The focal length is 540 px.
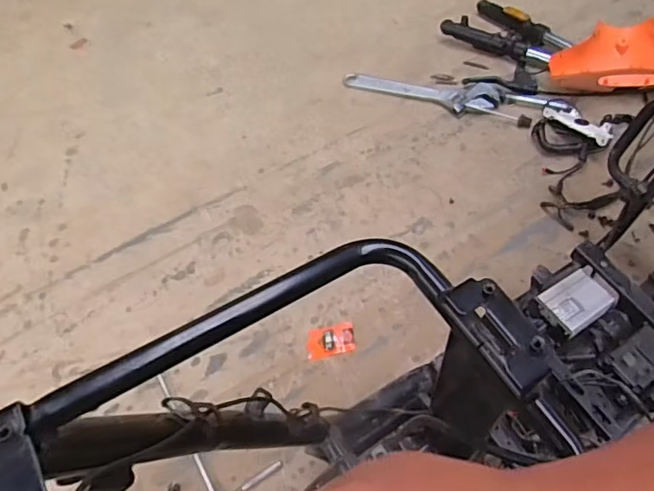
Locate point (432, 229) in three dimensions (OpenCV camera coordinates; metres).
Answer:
(0.191, -0.029, 0.954)

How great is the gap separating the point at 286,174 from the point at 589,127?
601mm

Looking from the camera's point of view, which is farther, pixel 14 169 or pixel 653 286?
pixel 14 169

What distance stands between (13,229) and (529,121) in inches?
41.62

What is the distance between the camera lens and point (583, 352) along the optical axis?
712mm

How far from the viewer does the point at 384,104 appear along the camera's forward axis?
1168 mm

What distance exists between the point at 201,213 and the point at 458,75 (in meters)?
0.627

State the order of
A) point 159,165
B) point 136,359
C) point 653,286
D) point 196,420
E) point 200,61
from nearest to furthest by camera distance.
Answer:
1. point 136,359
2. point 196,420
3. point 653,286
4. point 159,165
5. point 200,61

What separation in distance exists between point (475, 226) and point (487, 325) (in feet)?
2.117

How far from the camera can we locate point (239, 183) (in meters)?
1.116

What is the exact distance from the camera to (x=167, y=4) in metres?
1.600

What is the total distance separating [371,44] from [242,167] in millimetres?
444

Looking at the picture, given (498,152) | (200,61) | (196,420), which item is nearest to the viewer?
(196,420)

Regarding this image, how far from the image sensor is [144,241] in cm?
108.5

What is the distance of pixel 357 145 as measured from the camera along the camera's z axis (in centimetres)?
111.5

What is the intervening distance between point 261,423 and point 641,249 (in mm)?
684

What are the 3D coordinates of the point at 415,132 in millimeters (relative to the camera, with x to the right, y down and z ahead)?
(184, -234, 1095)

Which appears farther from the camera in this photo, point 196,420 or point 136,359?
point 196,420

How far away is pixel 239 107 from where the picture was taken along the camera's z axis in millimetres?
1269

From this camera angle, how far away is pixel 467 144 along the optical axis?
1051mm

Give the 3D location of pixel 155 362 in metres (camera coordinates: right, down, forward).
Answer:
(-0.098, 0.068, 0.340)

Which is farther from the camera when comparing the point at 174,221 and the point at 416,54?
the point at 416,54

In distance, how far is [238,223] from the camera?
1.057 m
